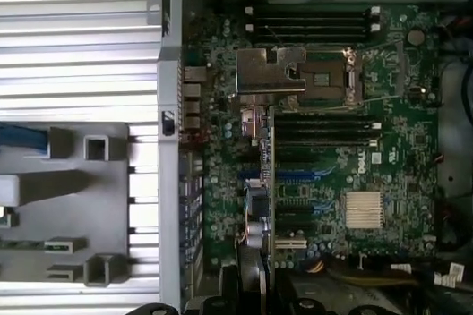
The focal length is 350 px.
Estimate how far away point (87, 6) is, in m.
0.448
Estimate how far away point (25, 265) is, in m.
0.452
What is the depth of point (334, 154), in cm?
42.6
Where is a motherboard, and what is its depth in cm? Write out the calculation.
Position in the image: (356, 162)
Edge pixels: (198, 141), (437, 134)
Size in the image = √((437 − 198)² + (141 − 134)²) = 239 px
True size ≈ 28.9 cm
Distance from the camera = focal length × true size / size in the image = 350 × 28.9 / 239 = 42.3 cm
